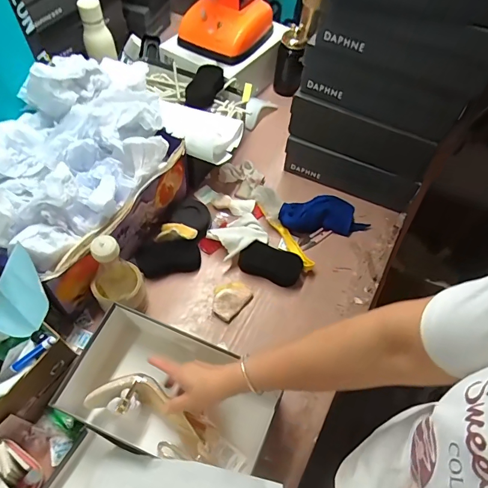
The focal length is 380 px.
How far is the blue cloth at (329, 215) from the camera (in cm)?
83.1
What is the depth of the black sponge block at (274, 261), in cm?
76.6
